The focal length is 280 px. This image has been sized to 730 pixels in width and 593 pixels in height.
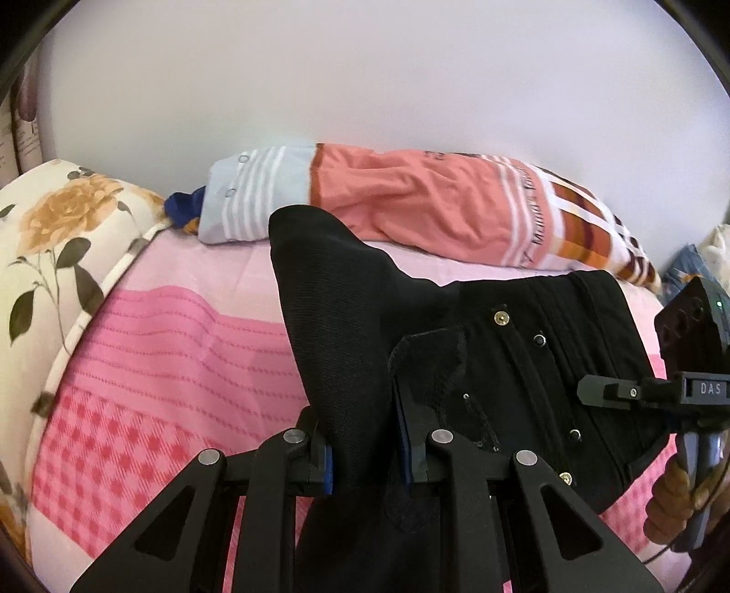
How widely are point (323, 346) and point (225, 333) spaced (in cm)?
18.7

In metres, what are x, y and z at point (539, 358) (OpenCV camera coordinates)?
(0.109, 0.032, 0.149)

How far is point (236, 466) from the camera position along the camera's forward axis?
0.07 meters

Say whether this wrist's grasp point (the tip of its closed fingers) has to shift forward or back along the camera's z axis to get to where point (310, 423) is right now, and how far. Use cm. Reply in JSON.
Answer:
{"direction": "back", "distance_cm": 3.7}

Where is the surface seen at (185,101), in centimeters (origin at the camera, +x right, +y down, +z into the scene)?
(-30.4, -35.0, 30.3)

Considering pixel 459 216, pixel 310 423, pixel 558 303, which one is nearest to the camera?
pixel 310 423

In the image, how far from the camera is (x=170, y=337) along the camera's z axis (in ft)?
0.67

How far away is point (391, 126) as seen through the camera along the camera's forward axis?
0.38 m

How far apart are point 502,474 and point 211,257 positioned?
13.97 inches

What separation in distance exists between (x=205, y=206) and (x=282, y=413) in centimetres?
27.7

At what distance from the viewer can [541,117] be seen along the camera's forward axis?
33.7 cm

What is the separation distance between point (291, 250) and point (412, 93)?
397mm

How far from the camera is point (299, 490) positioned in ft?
0.21

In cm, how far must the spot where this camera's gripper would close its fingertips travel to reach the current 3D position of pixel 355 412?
3.6

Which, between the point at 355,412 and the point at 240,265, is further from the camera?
the point at 240,265

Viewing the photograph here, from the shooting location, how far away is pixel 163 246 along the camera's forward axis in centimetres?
28.8

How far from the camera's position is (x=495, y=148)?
392 millimetres

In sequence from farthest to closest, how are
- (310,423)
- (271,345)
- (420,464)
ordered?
(271,345) > (310,423) > (420,464)

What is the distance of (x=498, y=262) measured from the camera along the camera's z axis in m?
0.37

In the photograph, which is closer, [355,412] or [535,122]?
[355,412]

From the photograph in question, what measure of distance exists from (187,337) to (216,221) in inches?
6.63

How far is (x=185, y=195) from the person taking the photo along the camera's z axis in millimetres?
315

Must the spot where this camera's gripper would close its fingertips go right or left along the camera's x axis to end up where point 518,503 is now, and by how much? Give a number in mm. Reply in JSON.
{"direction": "right", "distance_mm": 41}

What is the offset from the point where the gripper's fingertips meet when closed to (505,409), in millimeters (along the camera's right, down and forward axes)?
(81, 23, 8)

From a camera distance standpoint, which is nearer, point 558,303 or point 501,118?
point 558,303

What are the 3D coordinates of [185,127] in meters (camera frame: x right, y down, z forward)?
(-0.315, -0.316, 0.338)

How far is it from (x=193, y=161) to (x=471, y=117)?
1.608 feet
